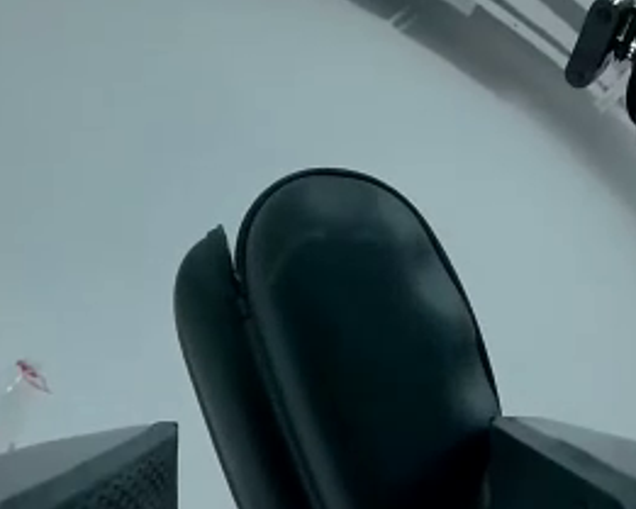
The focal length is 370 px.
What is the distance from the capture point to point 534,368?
0.86m

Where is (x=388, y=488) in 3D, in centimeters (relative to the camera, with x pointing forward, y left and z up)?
(8.8, -1.8, -6.3)

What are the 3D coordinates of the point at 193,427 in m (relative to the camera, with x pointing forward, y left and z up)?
(0.603, 0.220, -0.304)

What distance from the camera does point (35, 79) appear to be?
2.593 ft

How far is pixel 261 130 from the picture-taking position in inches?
36.52

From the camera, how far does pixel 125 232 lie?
0.71m

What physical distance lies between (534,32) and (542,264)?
3.121 ft

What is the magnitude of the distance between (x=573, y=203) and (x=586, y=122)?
29.71 inches

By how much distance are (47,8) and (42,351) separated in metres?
1.08

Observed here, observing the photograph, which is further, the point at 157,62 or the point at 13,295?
the point at 157,62

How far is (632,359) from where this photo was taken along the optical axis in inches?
39.14

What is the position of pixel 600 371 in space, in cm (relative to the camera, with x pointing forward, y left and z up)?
(92.5, -86.0, -36.7)

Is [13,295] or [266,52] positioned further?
[266,52]

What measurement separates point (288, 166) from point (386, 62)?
0.67m

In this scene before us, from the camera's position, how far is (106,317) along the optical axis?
2.084 feet

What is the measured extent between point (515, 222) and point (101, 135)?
1.19m

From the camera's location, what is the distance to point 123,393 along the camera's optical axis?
1.939ft

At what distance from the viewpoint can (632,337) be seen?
3.398 ft

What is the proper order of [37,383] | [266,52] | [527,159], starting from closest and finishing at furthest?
[37,383] < [266,52] < [527,159]

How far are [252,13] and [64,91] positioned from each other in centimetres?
69.2

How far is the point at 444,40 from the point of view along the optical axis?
147.7 centimetres

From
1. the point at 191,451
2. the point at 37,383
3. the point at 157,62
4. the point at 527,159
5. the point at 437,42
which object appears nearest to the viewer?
the point at 37,383

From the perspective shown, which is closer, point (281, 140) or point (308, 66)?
point (281, 140)
